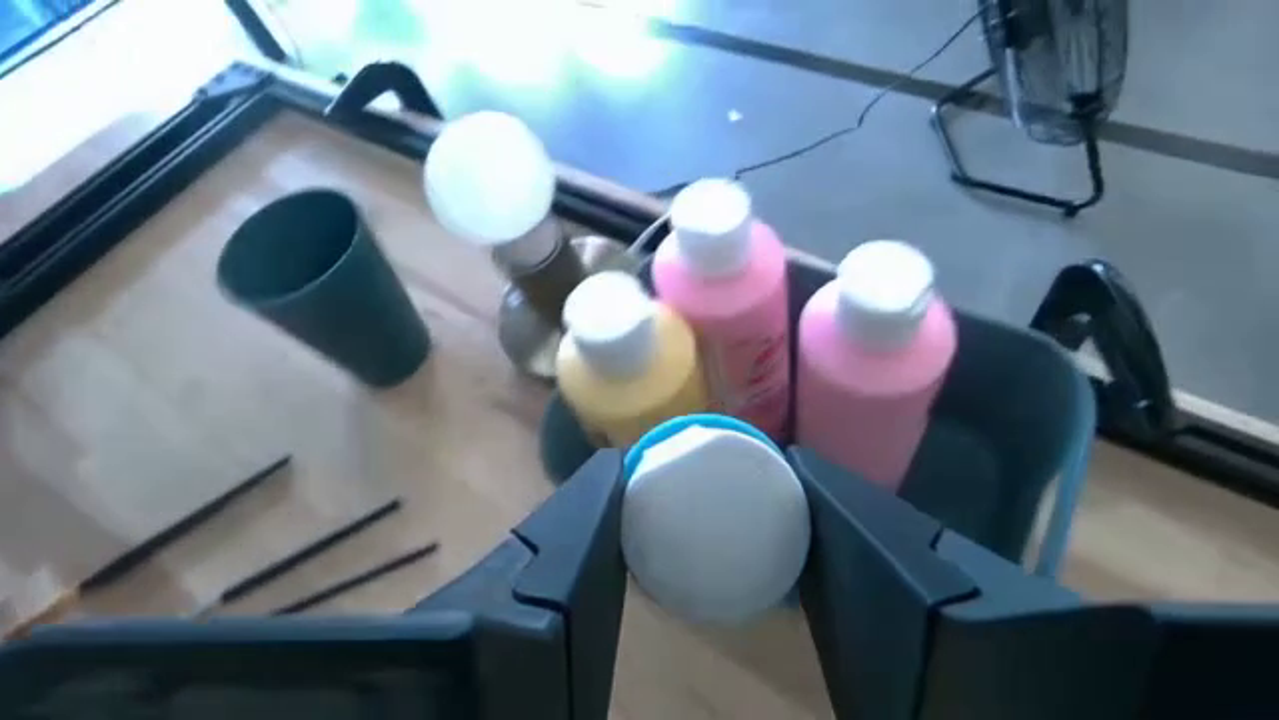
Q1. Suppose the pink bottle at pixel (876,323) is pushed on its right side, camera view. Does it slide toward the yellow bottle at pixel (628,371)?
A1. yes

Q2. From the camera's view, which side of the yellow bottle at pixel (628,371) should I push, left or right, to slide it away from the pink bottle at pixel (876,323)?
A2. right

